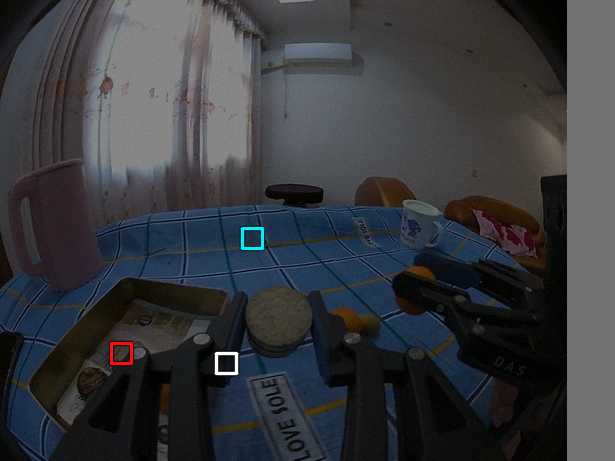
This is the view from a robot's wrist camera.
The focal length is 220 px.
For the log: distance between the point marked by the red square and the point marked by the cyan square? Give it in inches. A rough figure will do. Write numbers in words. Twelve inches
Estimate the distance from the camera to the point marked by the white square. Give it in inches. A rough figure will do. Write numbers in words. Three inches
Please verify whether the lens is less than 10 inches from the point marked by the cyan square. No
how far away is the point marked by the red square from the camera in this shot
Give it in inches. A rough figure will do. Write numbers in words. Six inches
